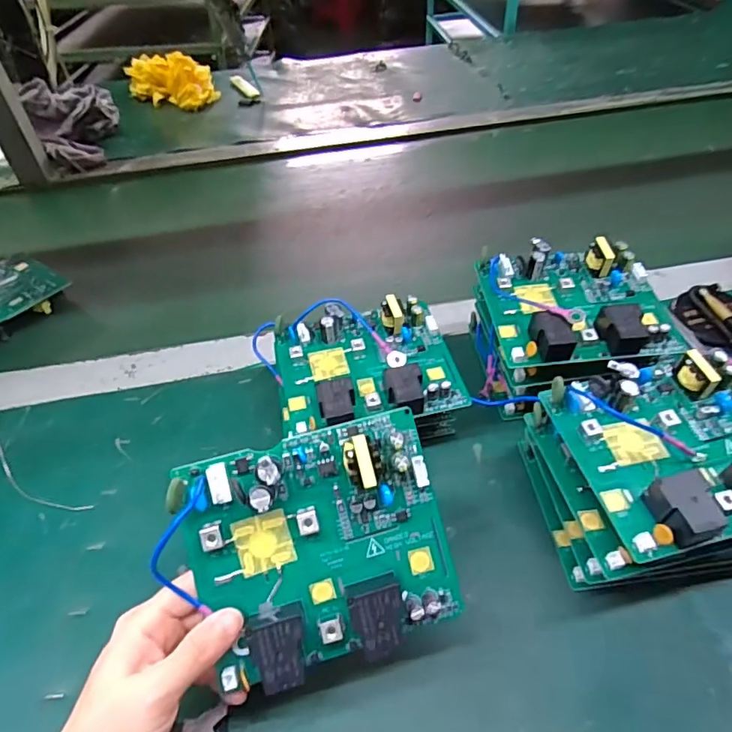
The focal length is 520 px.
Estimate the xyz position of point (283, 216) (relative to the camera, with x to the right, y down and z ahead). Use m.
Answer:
(-0.106, -0.192, 0.669)

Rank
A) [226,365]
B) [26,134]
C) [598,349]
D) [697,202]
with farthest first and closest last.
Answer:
[26,134]
[697,202]
[226,365]
[598,349]

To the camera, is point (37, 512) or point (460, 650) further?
point (37, 512)

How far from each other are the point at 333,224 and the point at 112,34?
4.569 ft

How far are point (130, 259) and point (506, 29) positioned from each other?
3.346 ft

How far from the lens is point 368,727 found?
28.9 centimetres

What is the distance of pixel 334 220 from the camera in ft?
2.164

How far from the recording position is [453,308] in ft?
1.738

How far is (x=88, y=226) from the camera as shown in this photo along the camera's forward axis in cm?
72.7

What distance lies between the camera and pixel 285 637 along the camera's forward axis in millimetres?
248

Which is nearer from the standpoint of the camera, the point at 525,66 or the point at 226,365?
the point at 226,365

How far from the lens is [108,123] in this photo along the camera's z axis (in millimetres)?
848

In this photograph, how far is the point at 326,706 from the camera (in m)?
0.297

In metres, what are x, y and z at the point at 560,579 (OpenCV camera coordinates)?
(0.126, 0.138, 0.337)

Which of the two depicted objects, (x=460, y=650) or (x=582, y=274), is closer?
(x=460, y=650)

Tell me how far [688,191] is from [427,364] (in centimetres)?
43.9

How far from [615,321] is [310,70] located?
0.917m

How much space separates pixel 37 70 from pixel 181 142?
0.311m

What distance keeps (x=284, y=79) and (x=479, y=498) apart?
3.077 feet

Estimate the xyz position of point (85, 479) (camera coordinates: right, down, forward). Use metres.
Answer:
(-0.219, 0.089, 0.407)

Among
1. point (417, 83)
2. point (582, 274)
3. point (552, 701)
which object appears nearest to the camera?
point (552, 701)

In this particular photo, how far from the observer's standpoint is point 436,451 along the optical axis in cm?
40.7

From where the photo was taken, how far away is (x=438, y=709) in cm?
29.2
